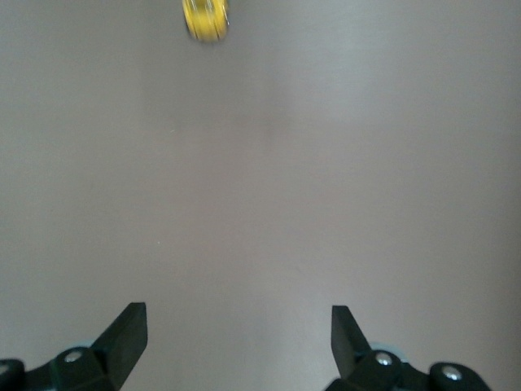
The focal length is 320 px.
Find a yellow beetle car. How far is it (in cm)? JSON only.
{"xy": [205, 15], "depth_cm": 33.4}
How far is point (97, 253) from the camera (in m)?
0.386
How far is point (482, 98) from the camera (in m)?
0.350
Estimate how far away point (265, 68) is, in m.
0.360
